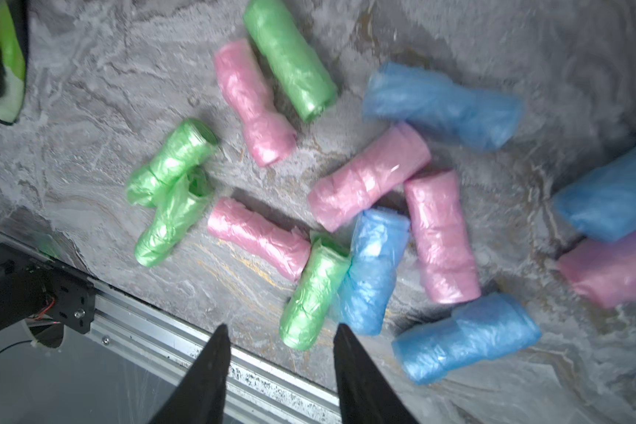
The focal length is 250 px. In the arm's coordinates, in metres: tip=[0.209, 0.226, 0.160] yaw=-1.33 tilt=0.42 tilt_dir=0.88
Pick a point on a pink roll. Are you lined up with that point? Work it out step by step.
Pink roll: pixel (269, 131)
Where the gripper would land: (324, 233)
Offset right in the image ≈ -0.047 m
Offset up in the image ≈ 0.088 m
Image right, in the arm's axes = (cos(yaw), sin(yaw)) = (cos(-1.33), sin(-1.33)) = (0.238, -0.971)
Image up, in the arm's axes = (-sin(yaw), cos(yaw)) = (0.971, 0.238)
Move = offset right × image right + offset up × image up = -0.047 × (0.238, -0.971) + 0.088 × (0.971, 0.238) = (0.074, 0.067) m
Goal = tip + move = (0.209, 0.226) + (0.074, 0.067) = (0.283, 0.293) m
Length of the move = √(0.074² + 0.067²) = 0.100 m
Lined up (within 0.02 m)? 0.100 ≥ 0.02, so no
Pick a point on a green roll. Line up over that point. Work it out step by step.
Green roll: pixel (300, 71)
Where the gripper would land: (324, 233)
Offset right in the image ≈ -0.022 m
Offset up in the image ≈ 0.133 m
Image right, in the arm's axes = (cos(yaw), sin(yaw)) = (cos(-1.33), sin(-1.33)) = (0.238, -0.971)
Image up, in the arm's axes = (-sin(yaw), cos(yaw)) = (0.971, 0.238)
Move = offset right × image right + offset up × image up = -0.022 × (0.238, -0.971) + 0.133 × (0.971, 0.238) = (0.124, 0.053) m
Goal = tip + move = (0.209, 0.226) + (0.124, 0.053) = (0.333, 0.279) m
Length of the move = √(0.124² + 0.053²) = 0.135 m
Lined up already (within 0.02 m)? 0.135 ≥ 0.02, so no
